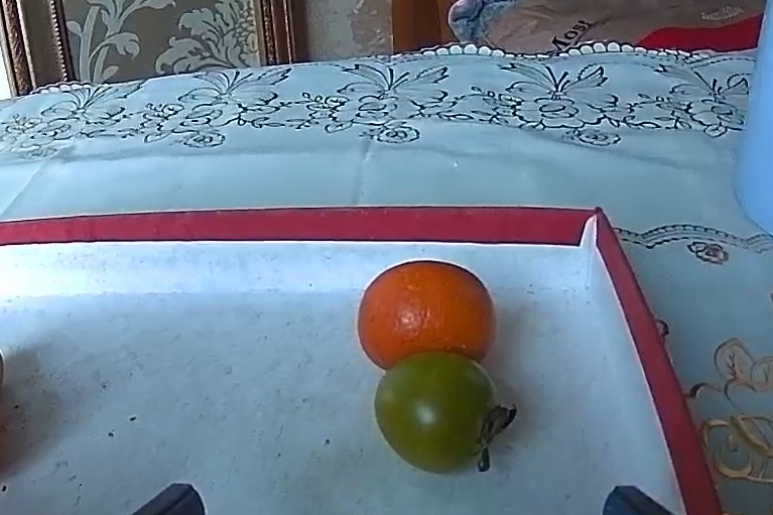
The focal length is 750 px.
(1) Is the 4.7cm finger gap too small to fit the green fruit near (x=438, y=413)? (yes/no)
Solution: no
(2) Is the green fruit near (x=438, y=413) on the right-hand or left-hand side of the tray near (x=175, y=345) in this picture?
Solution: right
